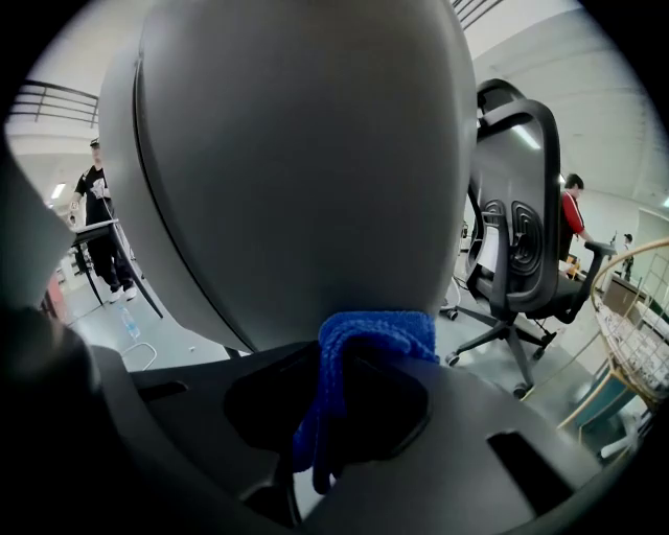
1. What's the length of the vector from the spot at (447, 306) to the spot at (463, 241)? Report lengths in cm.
~368.3 cm
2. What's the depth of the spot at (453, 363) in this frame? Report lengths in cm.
About 56.9 cm.
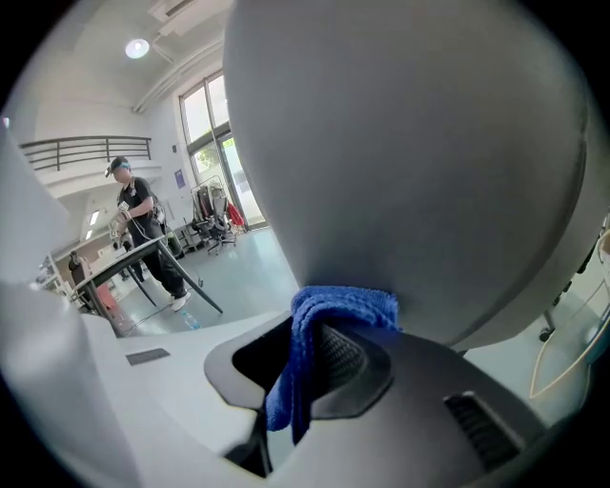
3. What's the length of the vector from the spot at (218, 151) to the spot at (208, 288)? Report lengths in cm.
~314.9 cm
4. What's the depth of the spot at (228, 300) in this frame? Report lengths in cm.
About 118.3 cm.
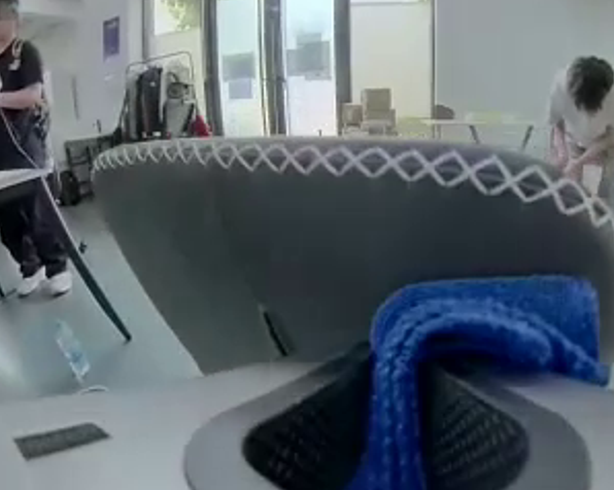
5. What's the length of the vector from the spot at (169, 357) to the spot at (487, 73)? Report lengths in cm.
~316.6 cm
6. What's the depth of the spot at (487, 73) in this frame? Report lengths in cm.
About 229.2 cm.
